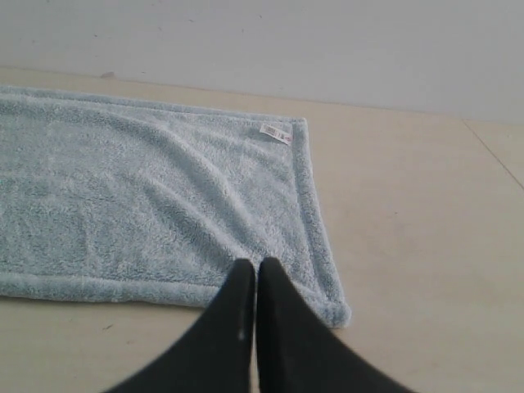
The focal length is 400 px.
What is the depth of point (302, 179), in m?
0.468
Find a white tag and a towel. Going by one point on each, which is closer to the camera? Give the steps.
White tag: pixel (281, 135), depth ≈ 55.3 cm
Towel: pixel (133, 200), depth ≈ 40.0 cm
Comparison: 40.0 < 55.3
Closer: towel
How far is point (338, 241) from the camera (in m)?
0.388
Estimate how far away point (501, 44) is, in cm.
60.5
